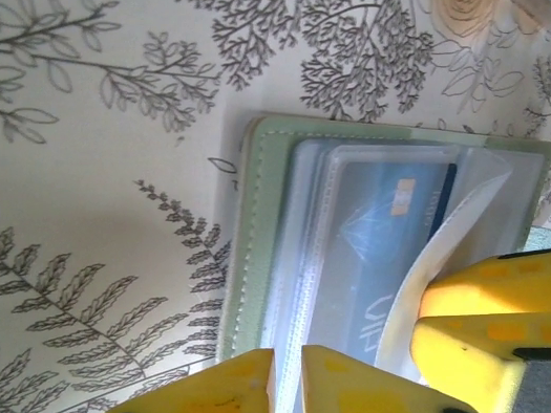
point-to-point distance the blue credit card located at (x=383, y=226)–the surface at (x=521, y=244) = 4 inches
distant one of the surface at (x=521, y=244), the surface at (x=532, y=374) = the surface at (x=521, y=244)
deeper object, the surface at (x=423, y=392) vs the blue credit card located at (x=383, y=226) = the blue credit card located at (x=383, y=226)
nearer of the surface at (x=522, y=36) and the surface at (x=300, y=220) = the surface at (x=300, y=220)
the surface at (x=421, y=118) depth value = 5 inches
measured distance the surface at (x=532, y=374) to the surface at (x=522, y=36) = 5 inches
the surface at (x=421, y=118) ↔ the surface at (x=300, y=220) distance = 2 inches
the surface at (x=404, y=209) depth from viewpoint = 5 inches
